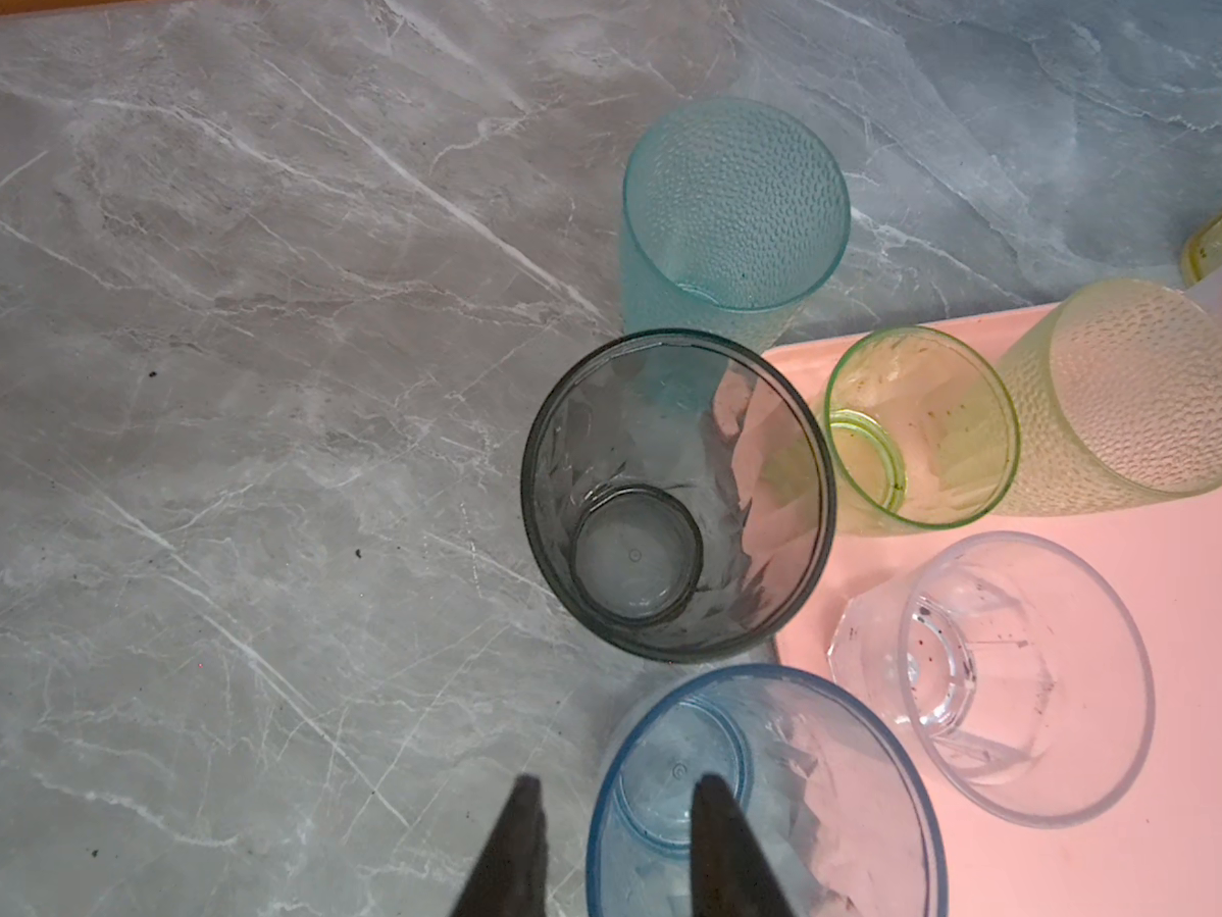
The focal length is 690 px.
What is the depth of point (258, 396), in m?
0.319
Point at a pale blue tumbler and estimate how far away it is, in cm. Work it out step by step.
Location: (737, 197)
Edges: (622, 207), (847, 239)
Size in pixels = sqrt((847 - 622)^2 + (239 - 207)^2) = 227 px
Actual size: about 7.7 cm
Distance from the camera = focal length * actual size / size in pixels = 690 * 7.7 / 227 = 23.4 cm
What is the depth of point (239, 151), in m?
0.353
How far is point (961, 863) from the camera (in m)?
0.283
